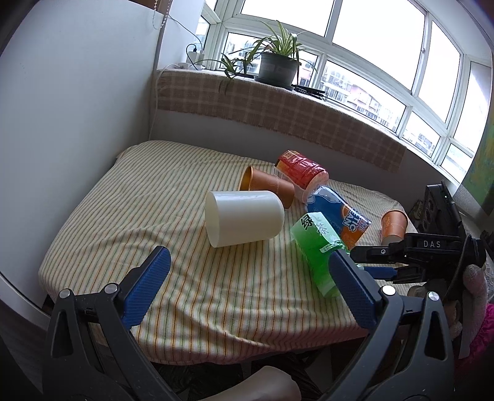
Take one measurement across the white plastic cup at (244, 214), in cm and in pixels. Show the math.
True size ≈ 6.6 cm
Opposite edges: (244, 191), (245, 242)
Apparent size = √((245 − 244)² + (242 − 191)²) = 51 px
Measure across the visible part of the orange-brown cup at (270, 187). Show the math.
True size ≈ 10.0 cm
Opposite edges: (242, 176), (293, 197)
Apparent size = √((293 − 242)² + (197 − 176)²) = 55 px
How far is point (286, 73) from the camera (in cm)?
53.4
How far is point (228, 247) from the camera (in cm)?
25.7
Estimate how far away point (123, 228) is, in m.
0.224
